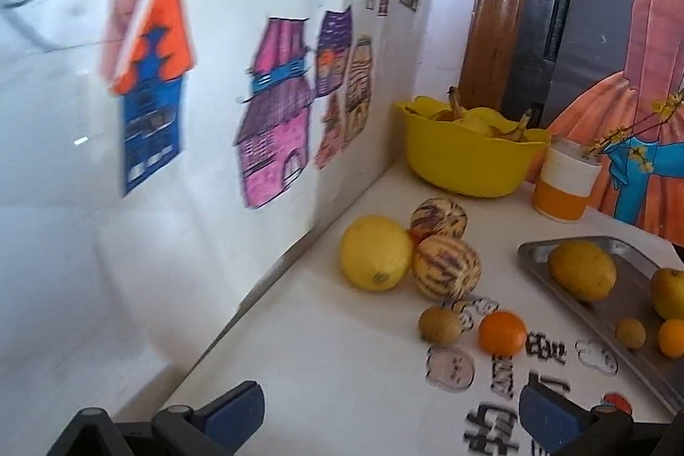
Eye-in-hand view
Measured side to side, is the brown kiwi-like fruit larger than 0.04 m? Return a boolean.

false

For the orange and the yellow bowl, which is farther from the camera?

the yellow bowl

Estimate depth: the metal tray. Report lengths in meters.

approximately 0.264 m

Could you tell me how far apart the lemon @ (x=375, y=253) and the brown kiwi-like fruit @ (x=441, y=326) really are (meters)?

approximately 0.069 m

